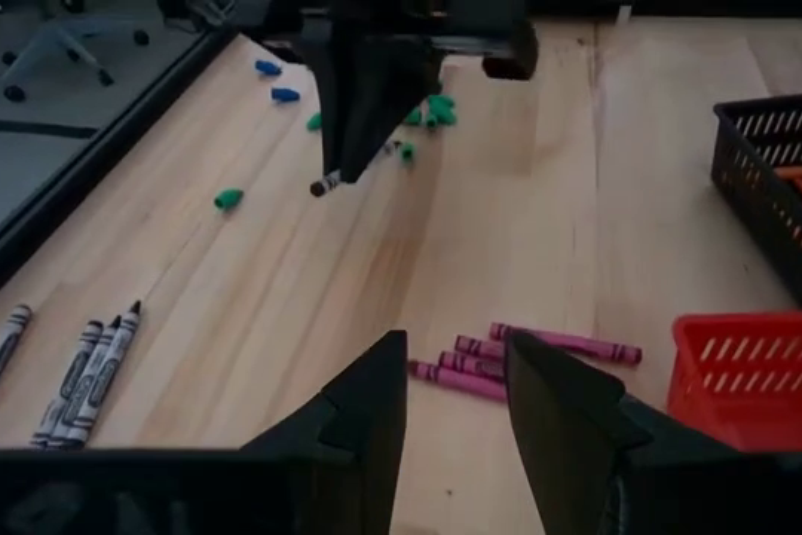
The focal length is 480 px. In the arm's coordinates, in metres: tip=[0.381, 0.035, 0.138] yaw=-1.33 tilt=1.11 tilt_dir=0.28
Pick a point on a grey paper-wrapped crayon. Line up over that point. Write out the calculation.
Grey paper-wrapped crayon: pixel (82, 424)
Spot straight below the gripper: (468, 534)
Offset right in the image ≈ -0.197 m
Offset up in the image ≈ 0.053 m
Image right, in the arm's axes = (cos(yaw), sin(yaw)) = (cos(-1.33), sin(-1.33)) = (0.238, -0.971)
Image up, in the arm's axes = (-sin(yaw), cos(yaw)) = (0.971, 0.238)
Move = offset right · image right + offset up · image up = -0.197 · (0.238, -0.971) + 0.053 · (0.971, 0.238) = (0.005, 0.204) m
Target = tip + move = (0.381, 0.035) + (0.005, 0.204) = (0.386, 0.239) m
Length of the move = √(0.005² + 0.204²) = 0.204 m
Lined up already (within 0.02 m)? 0.204 ≥ 0.02, so no
